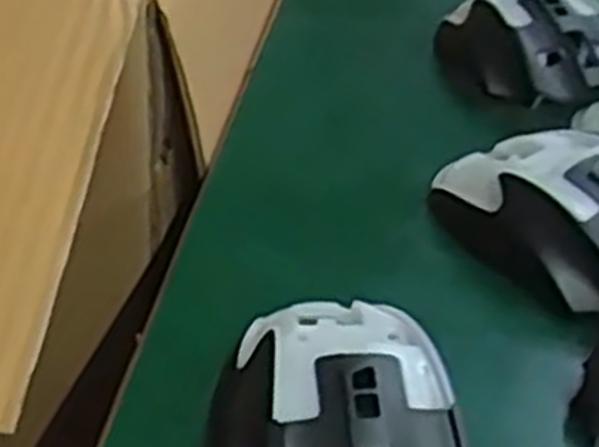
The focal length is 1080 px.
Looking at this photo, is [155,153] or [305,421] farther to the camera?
[155,153]

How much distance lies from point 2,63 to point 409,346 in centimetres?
19.1

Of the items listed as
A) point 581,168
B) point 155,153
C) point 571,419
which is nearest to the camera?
point 571,419

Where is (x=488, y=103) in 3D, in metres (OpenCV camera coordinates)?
(0.087, -0.055, 0.502)

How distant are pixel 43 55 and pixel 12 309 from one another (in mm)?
105

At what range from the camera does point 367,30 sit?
583 mm

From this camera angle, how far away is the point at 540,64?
19.50 inches

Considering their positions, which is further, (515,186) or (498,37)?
(498,37)

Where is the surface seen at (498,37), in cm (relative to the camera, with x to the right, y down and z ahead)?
(9.3, -8.6, 50.9)

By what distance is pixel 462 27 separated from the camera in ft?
1.756

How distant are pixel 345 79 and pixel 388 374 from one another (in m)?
0.284

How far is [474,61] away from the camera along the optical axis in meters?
0.525

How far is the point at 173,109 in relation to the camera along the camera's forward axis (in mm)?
462

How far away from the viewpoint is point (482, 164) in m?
0.436

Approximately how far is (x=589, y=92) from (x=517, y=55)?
0.037 meters

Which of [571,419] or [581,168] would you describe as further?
[581,168]

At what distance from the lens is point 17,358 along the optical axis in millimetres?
345

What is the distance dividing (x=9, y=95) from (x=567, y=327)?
0.219 m

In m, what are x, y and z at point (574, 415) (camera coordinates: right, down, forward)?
(0.092, 0.064, 0.360)

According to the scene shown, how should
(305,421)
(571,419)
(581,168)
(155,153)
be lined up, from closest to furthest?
(305,421), (571,419), (581,168), (155,153)

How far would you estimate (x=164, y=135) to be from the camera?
0.473 m

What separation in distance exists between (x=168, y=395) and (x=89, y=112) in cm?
16.5

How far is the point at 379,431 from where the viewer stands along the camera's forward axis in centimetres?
30.0
